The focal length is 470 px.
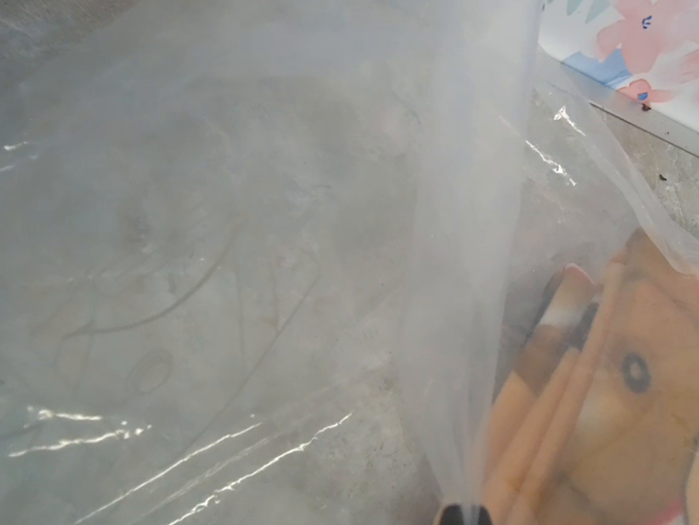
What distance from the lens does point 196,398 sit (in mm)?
227

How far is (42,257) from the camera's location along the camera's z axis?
0.234 metres

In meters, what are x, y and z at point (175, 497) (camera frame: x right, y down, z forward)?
(-0.067, 0.089, 0.217)

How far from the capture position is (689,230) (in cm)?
29.2

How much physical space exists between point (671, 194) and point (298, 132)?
0.261 metres

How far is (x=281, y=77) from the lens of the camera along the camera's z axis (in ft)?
0.892

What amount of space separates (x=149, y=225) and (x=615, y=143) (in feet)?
0.951

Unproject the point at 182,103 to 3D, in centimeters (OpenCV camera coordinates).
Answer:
(-7.8, -7.4, 26.0)

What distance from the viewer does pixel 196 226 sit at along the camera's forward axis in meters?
0.245

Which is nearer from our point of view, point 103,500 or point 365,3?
point 103,500

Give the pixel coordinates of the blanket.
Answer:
[642, 448]

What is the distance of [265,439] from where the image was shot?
226 mm

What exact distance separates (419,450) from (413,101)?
18.5cm

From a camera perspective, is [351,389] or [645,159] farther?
[645,159]

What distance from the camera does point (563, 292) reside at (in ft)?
0.835

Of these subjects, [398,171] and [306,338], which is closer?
[306,338]

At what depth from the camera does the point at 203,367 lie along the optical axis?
0.756ft

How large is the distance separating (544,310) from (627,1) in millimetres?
204
